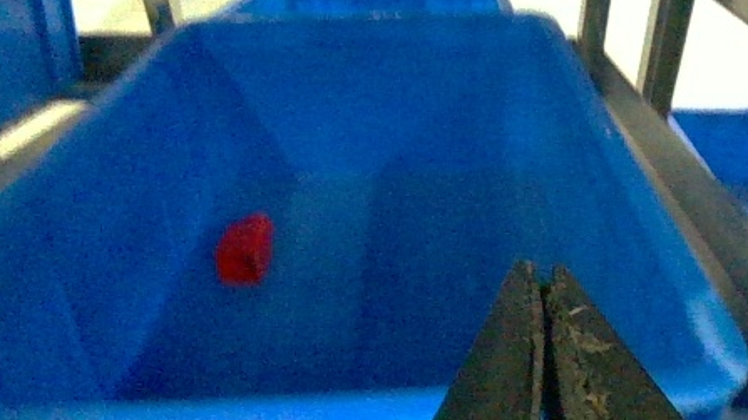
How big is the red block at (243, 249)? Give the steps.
Actual span ≈ 5.5 cm
Edges: (241, 285), (246, 219)
Span in pixels = √((246 − 241)² + (285 − 219)²) = 66 px
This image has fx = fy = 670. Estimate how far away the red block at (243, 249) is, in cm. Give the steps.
Distance = focal length × actual span ÷ span in pixels = 670 × 5.5 ÷ 66 = 55.8 cm
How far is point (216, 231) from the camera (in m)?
0.567
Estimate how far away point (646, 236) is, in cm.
30.7
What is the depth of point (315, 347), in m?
0.467
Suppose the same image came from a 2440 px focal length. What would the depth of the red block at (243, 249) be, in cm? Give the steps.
Distance = focal length × actual span ÷ span in pixels = 2440 × 5.5 ÷ 66 = 203.3 cm
